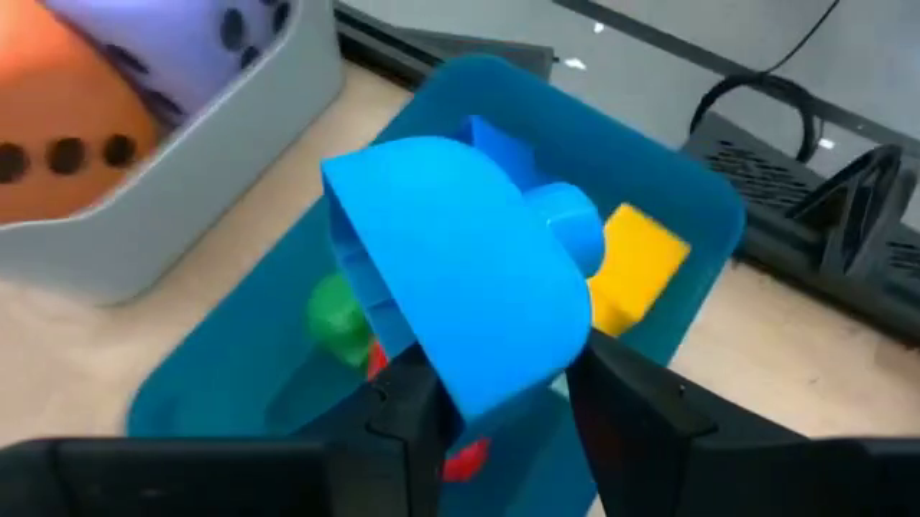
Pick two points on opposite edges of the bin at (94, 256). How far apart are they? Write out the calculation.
Physical size ~ 16.7 cm
Edges: (38, 285), (338, 55)
Size in the image = sqrt((338 - 38)**2 + (285 - 55)**2) = 378 px
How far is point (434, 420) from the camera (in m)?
0.076
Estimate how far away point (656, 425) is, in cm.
6.4
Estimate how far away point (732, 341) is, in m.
0.210
